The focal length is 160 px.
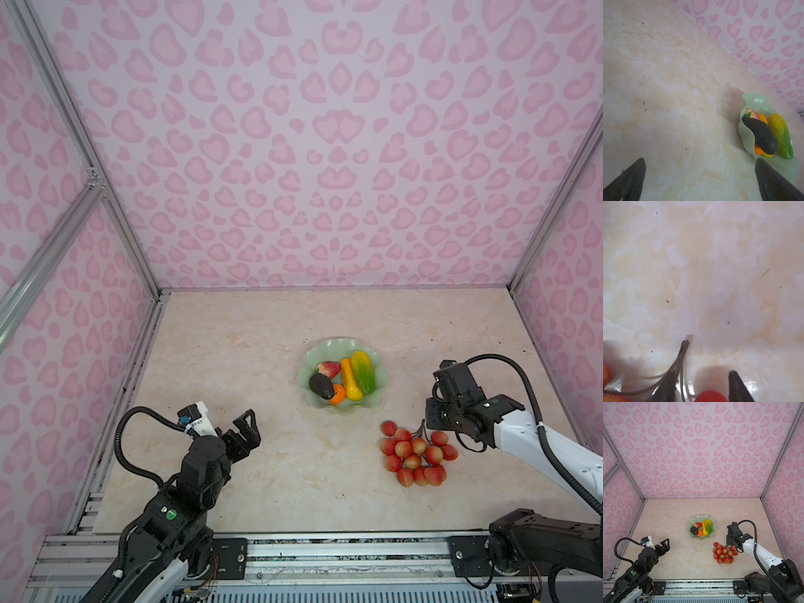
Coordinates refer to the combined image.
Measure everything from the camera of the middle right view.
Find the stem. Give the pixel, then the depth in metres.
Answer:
[683,351], 0.156 metres

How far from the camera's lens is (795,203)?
15.3 centimetres

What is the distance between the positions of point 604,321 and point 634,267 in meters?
0.060

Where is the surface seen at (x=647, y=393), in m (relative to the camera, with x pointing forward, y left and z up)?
(0.159, 0.056, -0.085)

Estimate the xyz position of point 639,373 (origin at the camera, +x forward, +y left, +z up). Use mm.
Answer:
(160, 64, -67)

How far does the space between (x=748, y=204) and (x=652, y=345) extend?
6.54 inches

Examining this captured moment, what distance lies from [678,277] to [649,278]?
30 millimetres

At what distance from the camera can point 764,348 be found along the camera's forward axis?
156 millimetres

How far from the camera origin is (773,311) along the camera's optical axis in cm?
15.5

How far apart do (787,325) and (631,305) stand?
0.157 m

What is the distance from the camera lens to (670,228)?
157 millimetres

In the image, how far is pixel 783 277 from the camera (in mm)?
155

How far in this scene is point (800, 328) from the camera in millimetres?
155

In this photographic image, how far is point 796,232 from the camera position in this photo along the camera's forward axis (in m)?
0.154

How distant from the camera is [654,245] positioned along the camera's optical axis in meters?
0.157
